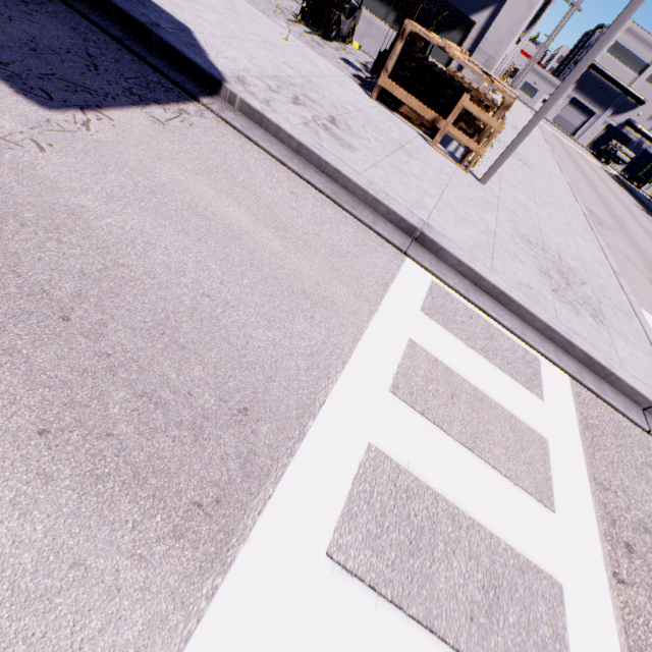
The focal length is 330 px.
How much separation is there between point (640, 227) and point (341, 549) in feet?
93.7

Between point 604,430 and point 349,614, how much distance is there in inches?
165

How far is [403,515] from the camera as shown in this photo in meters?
2.31

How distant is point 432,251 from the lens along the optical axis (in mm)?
4852

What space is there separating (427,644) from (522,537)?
1.25 m

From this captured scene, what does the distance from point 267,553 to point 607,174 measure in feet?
190

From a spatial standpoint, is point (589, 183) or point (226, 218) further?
point (589, 183)

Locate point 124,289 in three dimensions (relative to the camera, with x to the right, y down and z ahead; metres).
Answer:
(-1.48, -0.27, 2.40)

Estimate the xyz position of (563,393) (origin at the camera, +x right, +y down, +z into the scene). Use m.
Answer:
(3.13, 0.89, 4.29)

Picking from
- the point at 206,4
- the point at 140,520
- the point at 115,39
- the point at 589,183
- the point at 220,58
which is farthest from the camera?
the point at 589,183

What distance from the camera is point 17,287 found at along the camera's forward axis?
2084mm

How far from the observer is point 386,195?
16.1 ft

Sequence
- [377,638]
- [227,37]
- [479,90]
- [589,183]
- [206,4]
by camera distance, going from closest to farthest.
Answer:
[377,638]
[227,37]
[206,4]
[479,90]
[589,183]

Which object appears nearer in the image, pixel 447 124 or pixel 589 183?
pixel 447 124

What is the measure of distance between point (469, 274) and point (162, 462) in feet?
14.8

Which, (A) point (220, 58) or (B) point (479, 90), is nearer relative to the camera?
(A) point (220, 58)

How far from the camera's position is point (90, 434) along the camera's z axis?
1.79m

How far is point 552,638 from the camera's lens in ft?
7.41

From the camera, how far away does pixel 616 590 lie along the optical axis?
9.02 feet

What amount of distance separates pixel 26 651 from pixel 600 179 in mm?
42826

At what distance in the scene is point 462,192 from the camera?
6.86 m

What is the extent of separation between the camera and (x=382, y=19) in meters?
12.5

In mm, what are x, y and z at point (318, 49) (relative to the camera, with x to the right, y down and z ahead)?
(-227, -8226, 9695)
